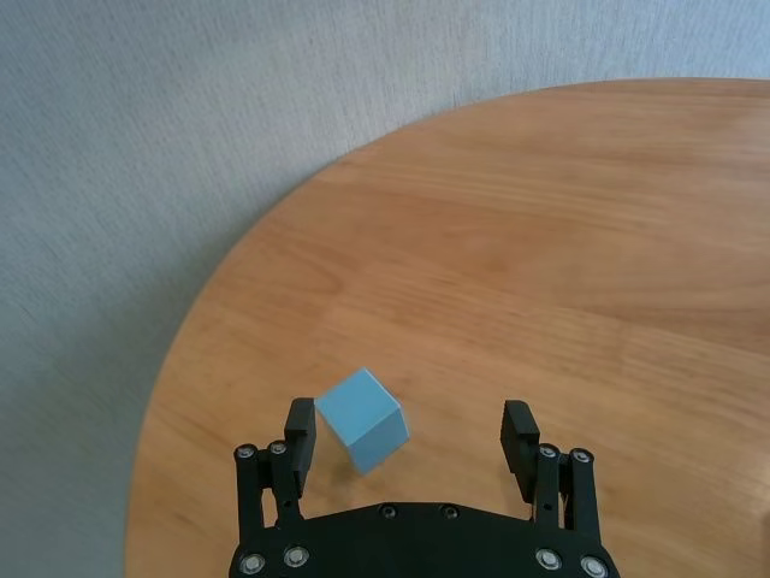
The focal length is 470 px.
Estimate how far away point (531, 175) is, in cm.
36.5
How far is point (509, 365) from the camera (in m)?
0.251
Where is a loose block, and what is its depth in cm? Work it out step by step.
Position in the image: (362, 418)
Edge pixels: (341, 382), (390, 454)
Size in pixels = √((390 − 341)² + (454 − 382)²) = 87 px
True size ≈ 4.1 cm
Distance from the camera = focal length × true size / size in pixels = 470 × 4.1 / 87 = 22.1 cm
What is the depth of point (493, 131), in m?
0.421
